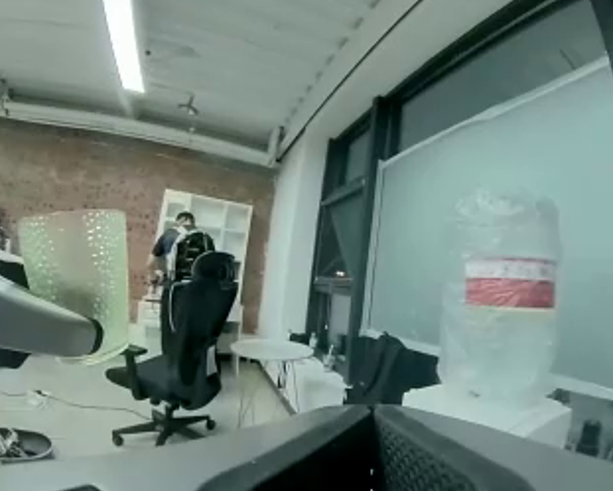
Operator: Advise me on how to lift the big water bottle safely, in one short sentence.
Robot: Grip it firmly with both hands and lift with your legs, as it may be heavy.
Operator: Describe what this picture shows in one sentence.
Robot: A room with a brick wall and large windows contains a black office chair, a small round white table and a large plastic-covered water bottle, while a person wearing a backpack stands near a white shelf.
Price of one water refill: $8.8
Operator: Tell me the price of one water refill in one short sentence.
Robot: One water refill costs $8.8.
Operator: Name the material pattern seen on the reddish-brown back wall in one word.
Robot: Brick
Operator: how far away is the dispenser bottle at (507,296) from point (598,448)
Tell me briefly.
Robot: Approximately 3.0 feet.
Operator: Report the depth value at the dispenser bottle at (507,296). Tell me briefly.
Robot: 1.6 feet or so.
